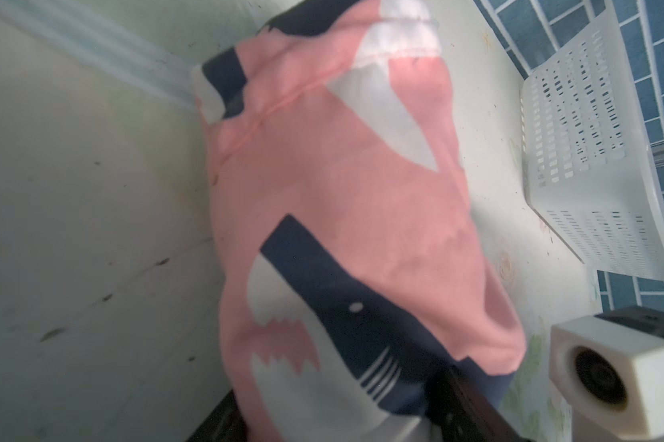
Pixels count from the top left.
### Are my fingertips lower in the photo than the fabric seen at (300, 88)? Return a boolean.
True

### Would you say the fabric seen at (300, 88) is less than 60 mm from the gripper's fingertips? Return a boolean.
False

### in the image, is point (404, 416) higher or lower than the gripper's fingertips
Lower

